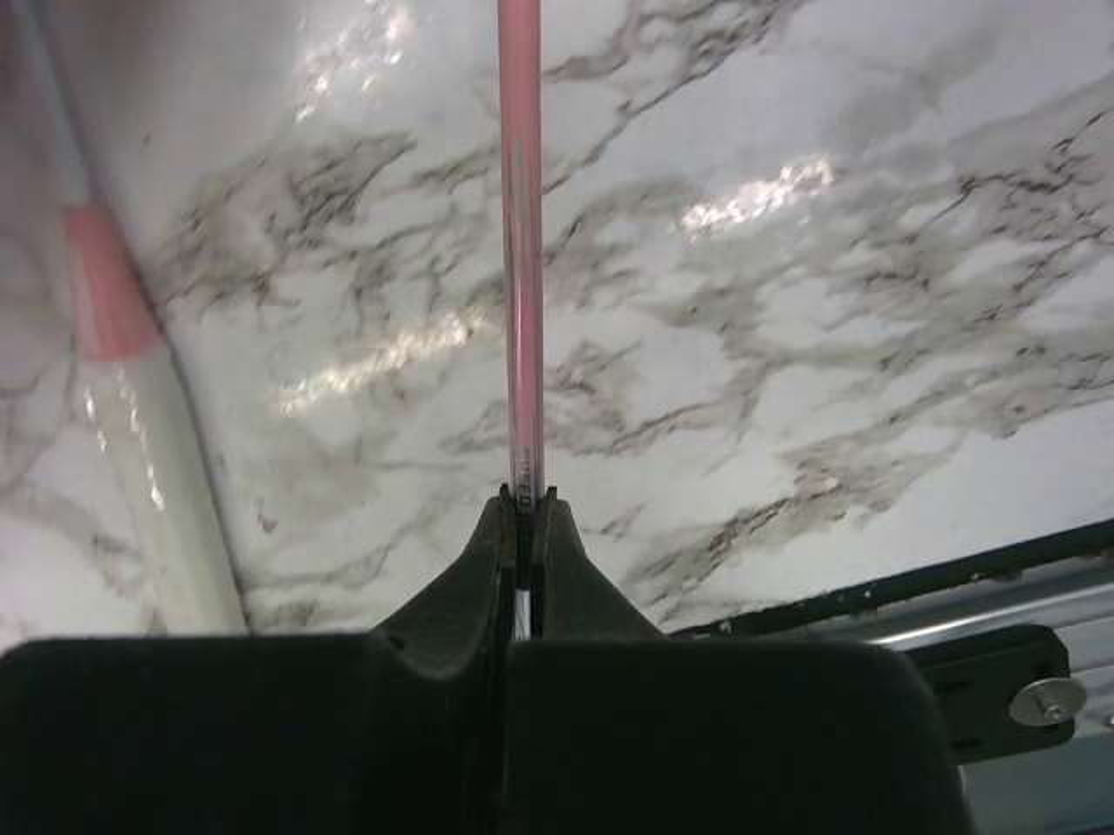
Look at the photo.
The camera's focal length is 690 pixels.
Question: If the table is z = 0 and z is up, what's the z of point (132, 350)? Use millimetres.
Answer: 16mm.

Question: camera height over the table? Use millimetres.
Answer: 197mm.

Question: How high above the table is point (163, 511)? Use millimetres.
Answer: 22mm.

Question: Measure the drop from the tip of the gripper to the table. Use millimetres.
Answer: 80mm.

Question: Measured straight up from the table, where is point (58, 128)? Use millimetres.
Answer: 0mm.

